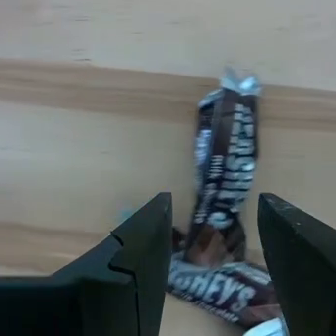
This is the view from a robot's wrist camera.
Query: Given the gripper's current pointing direction, how far ahead of the fingertips is the dark brown candy seen at column 220, row 182, in cm?
Result: 1.4cm
Query: To aim at the dark brown candy seen at column 220, row 182, where should the TCP go, across and up or down, in cm?
Result: Left by 0.0cm, up by 0.4cm
